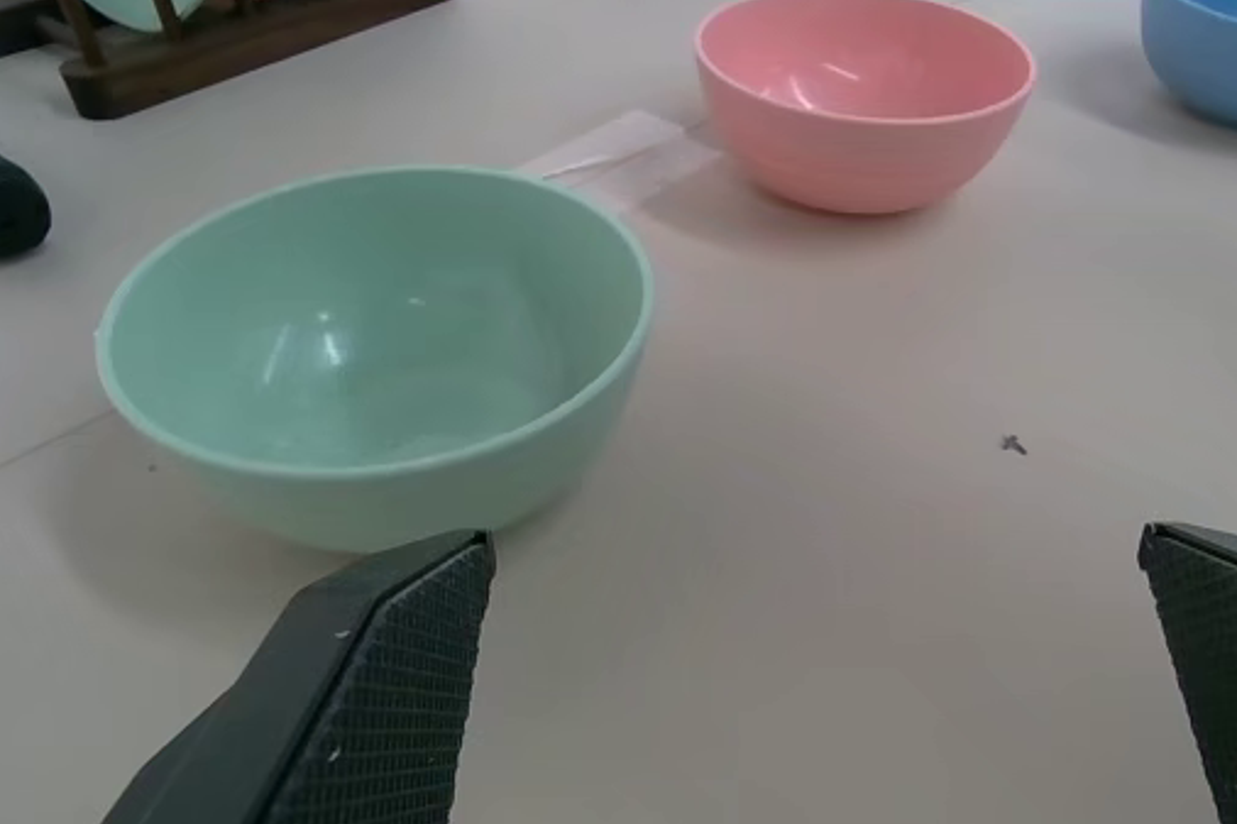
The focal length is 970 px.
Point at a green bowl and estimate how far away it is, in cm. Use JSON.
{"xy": [382, 355], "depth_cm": 29.2}
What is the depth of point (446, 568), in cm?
8.8
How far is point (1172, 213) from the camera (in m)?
0.39
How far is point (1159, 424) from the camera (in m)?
0.30
